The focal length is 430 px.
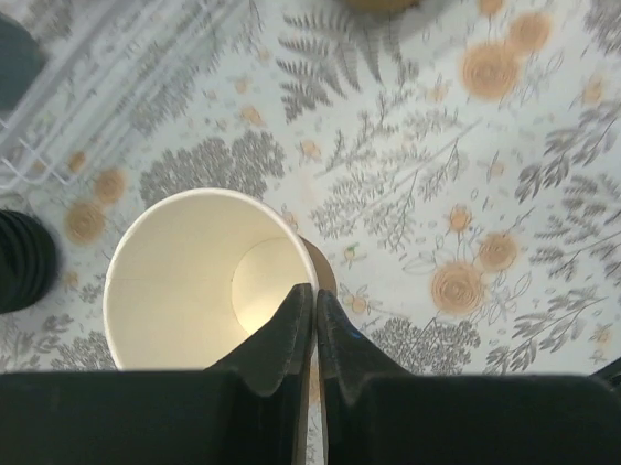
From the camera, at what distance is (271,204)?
0.36m

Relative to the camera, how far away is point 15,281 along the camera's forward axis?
0.34 meters

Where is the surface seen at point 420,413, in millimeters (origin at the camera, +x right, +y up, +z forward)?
(8, -13, 31)

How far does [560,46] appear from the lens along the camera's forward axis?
33.0 cm

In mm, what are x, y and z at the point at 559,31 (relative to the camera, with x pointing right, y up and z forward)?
(192, 155, 331)

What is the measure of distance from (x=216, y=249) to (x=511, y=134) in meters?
0.25

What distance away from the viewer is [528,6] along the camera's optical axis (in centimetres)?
33.5

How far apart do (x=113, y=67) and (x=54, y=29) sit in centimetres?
7.2

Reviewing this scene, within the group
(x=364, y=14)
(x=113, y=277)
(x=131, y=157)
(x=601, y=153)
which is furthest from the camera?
(x=131, y=157)

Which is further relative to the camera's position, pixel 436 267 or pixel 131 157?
pixel 131 157

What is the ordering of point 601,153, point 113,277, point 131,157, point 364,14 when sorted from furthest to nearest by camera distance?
1. point 131,157
2. point 364,14
3. point 601,153
4. point 113,277

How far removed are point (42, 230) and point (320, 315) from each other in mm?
358

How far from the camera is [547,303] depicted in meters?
0.32

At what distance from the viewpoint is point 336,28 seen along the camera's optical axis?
1.180 feet

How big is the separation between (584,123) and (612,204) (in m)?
0.07

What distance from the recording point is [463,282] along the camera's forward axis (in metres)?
0.33

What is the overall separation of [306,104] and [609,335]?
296mm

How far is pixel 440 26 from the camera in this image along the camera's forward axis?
34.6 centimetres

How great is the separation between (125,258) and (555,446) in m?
0.17

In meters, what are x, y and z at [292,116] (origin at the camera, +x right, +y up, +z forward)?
(-0.014, 0.096, 0.363)

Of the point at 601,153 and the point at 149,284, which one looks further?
the point at 601,153

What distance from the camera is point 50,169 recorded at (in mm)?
398
